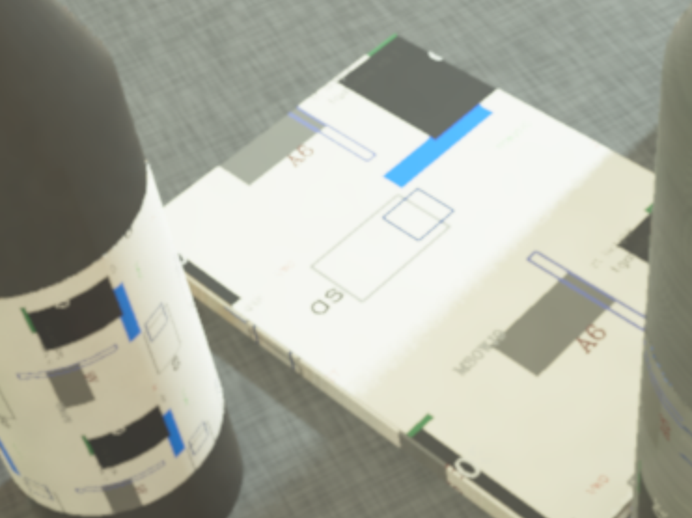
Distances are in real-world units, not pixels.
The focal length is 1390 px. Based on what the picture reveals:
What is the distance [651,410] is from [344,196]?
0.26 m

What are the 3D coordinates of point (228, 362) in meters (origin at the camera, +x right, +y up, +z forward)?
(-0.046, -0.040, 0.543)

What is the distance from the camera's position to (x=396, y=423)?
1.640ft

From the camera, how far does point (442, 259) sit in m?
0.55

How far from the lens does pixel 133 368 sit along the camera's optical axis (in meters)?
0.41

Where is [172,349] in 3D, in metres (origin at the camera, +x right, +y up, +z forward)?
(-0.053, -0.028, 0.425)

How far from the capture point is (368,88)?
24.49 inches

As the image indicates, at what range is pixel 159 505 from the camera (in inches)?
18.13

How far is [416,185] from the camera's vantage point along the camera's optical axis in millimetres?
578

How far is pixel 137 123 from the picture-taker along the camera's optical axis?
642 millimetres

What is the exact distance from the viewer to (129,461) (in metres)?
0.44

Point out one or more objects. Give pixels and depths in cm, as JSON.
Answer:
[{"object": "book", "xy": [444, 284], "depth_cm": 54.1}, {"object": "bottle", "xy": [4, 181], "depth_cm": 34.7}]
